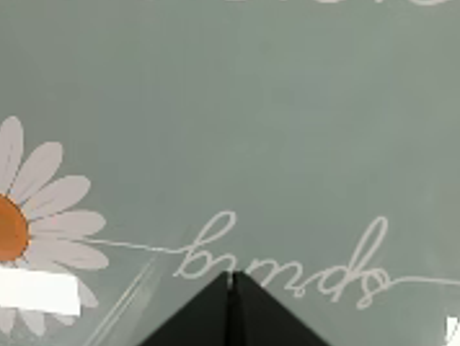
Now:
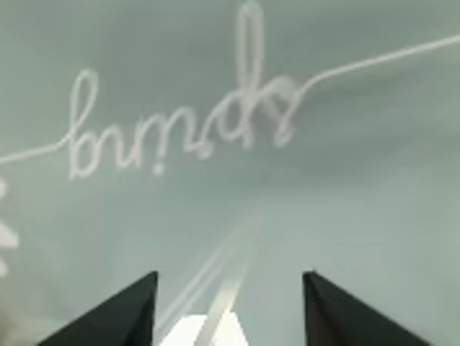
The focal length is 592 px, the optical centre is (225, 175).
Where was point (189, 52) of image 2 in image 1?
[318, 229]
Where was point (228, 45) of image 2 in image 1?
[350, 235]
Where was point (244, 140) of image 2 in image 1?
[334, 297]
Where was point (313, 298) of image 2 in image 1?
on the gripper
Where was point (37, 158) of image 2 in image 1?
[151, 253]
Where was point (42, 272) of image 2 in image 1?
[115, 332]
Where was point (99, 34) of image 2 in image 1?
[249, 191]
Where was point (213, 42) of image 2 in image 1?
[339, 229]
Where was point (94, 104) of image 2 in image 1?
[222, 234]
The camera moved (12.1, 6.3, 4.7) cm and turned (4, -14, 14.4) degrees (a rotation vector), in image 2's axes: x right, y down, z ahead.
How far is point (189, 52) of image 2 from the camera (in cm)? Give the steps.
Same point in image 1: (318, 229)
Lens distortion: small
Corrected for the turn = (318, 229) rotated by (-4, 14, -14.4) degrees = (493, 230)
Shift in x = 493 - 189 = 304 px
Pixels from centre = 493 - 225 = 268 px
Depth = (focal length * move right - pixels from centre * move ahead) / shift = (592 * 12.1 - 268 * 4.7) / 304 = (7163.2 - 1259.6) / 304 = 5903.6 / 304 = 19.4 cm
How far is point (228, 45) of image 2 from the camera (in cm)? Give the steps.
Same point in image 1: (350, 235)
Lens distortion: small
Corrected for the turn = (350, 235) rotated by (-4, 14, -14.4) degrees = (531, 228)
Shift in x = 531 - 228 = 303 px
Pixels from centre = 531 - 225 = 306 px
Depth = (focal length * move right - pixels from centre * move ahead) / shift = (592 * 12.1 - 306 * 4.7) / 303 = (7163.2 - 1438.2) / 303 = 5725 / 303 = 18.9 cm
